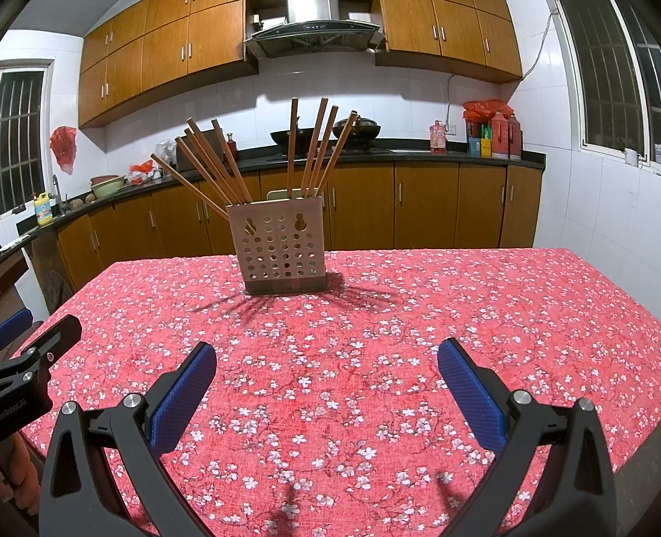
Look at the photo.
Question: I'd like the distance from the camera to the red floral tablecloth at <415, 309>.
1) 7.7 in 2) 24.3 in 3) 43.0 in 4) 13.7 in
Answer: 4

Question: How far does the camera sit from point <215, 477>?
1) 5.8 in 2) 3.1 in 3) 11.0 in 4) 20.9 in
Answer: 1

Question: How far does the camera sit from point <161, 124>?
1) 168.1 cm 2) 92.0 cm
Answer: 1

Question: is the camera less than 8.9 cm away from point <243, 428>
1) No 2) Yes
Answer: 1

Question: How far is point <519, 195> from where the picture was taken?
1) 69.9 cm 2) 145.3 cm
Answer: 2

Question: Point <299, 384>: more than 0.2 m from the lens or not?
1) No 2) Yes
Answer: 2

